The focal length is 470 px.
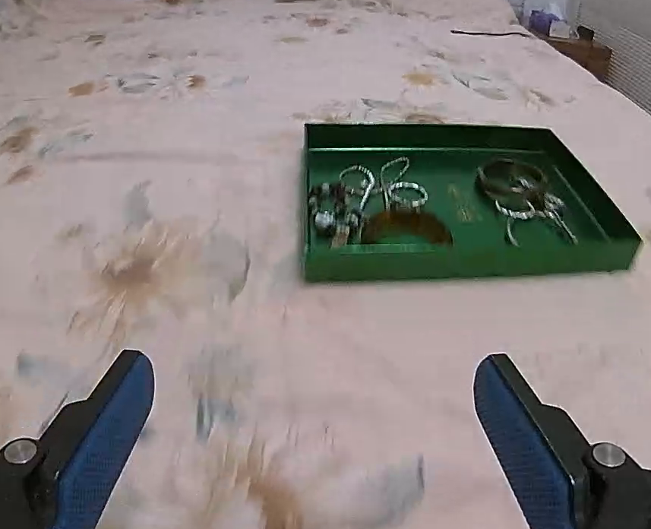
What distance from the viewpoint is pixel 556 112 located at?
0.64 m

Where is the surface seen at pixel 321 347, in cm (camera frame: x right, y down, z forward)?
(-0.2, 5.5, 30.7)

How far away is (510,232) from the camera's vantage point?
0.39m

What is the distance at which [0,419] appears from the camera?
0.24 m

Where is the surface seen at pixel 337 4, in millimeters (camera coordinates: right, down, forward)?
(36, -678, 1091)

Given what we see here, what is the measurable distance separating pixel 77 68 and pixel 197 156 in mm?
517

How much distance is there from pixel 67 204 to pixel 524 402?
45.3 centimetres

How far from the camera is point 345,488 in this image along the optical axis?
9.16 inches

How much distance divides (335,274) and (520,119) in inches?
16.85

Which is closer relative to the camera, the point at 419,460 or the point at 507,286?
the point at 419,460

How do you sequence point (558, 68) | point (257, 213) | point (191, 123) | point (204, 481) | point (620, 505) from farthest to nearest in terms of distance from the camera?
1. point (558, 68)
2. point (191, 123)
3. point (257, 213)
4. point (204, 481)
5. point (620, 505)

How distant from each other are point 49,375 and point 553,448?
11.83 inches

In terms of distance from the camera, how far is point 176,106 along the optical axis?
598 millimetres

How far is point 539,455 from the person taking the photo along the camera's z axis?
0.08 m

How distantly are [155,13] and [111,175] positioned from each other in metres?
0.94

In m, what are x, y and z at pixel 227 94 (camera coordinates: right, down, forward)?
(-0.140, -0.242, 0.628)

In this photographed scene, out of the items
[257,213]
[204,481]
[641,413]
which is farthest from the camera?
[257,213]

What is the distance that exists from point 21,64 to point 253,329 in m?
0.96

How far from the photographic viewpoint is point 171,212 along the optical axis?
412 mm

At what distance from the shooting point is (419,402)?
0.28 meters

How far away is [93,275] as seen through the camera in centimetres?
34.5

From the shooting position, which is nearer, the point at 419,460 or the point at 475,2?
the point at 419,460

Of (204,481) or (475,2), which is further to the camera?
(475,2)
